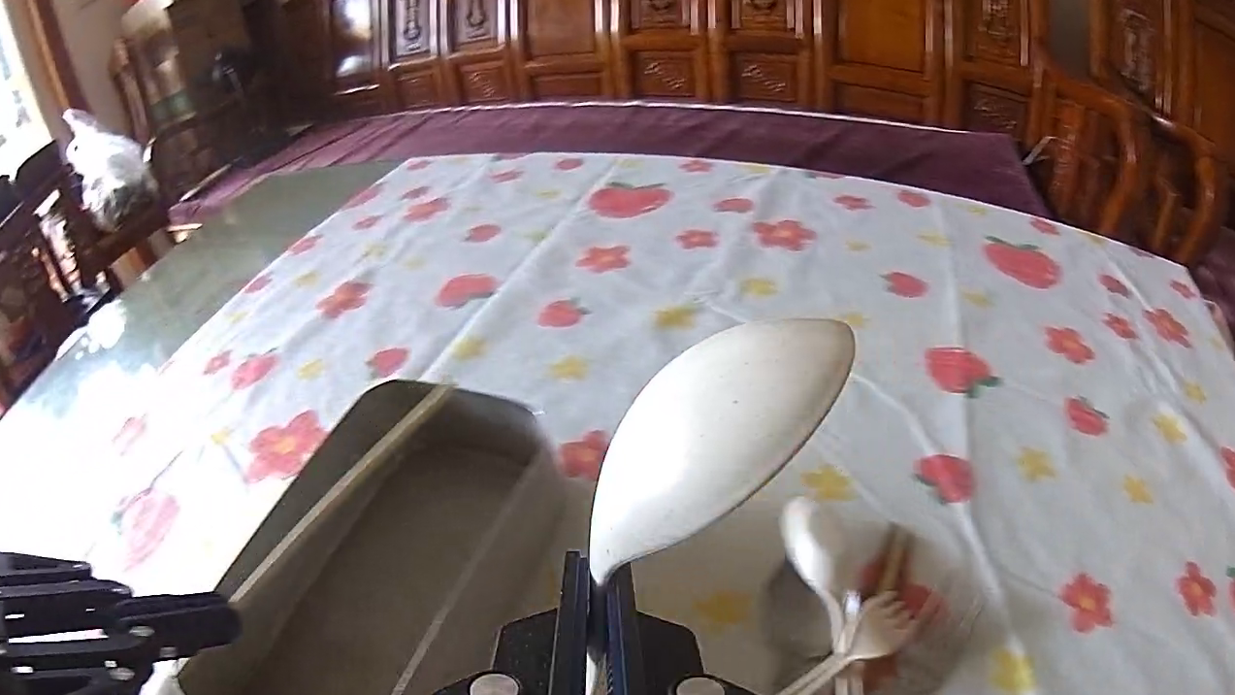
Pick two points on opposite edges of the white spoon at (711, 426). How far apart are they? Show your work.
Real span ≈ 6.3 cm
Endpoints: (588, 545), (824, 319)
Span in the image = √((824 - 588)² + (545 - 319)²) = 327 px
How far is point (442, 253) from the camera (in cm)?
53.8
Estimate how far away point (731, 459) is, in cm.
10.0
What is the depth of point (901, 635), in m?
0.221
